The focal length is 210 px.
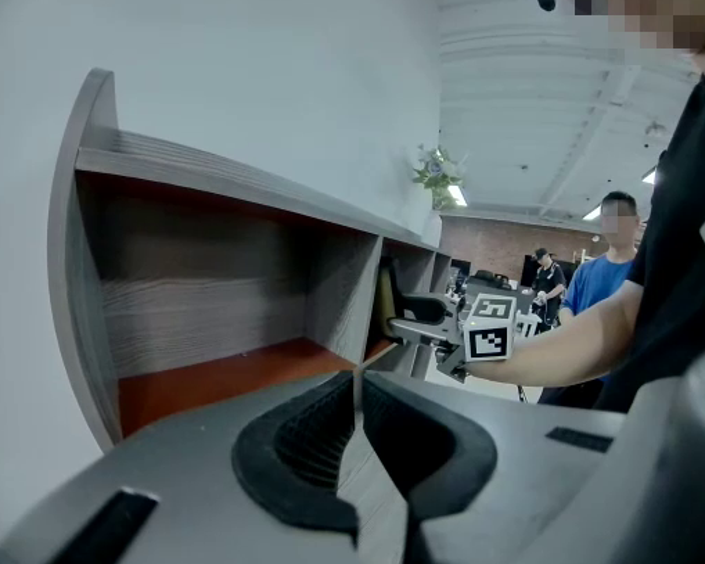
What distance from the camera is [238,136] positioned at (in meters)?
0.217

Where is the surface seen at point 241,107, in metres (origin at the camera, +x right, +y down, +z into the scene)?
(-0.148, -0.227, 0.205)

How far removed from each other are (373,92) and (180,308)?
23.03 inches

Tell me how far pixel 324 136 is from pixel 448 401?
40.8 centimetres

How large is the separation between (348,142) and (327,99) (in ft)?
0.307

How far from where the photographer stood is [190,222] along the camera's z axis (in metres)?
0.205

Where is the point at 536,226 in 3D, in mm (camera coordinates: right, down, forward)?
(4176, -1210, 3700)

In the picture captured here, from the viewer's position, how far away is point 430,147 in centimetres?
73.5

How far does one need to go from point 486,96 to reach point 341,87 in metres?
2.368

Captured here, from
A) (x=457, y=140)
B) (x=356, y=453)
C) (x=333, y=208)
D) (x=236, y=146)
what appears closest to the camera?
(x=236, y=146)

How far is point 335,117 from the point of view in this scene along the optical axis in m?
0.331

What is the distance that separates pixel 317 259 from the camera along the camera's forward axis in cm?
35.8

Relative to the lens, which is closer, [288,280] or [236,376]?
[236,376]

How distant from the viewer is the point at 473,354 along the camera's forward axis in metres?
0.270

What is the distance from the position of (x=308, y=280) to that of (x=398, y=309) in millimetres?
169

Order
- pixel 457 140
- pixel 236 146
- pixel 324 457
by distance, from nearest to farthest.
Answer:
pixel 324 457
pixel 236 146
pixel 457 140

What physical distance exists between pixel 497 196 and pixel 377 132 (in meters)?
4.713

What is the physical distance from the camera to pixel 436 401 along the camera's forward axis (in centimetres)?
7.8

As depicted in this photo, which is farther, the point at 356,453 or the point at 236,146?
the point at 356,453

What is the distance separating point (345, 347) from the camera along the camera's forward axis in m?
0.331

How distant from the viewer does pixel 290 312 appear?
1.167 ft

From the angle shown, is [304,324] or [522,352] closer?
[522,352]

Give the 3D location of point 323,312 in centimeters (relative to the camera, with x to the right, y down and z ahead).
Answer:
(-5.0, 5.2, 35.5)
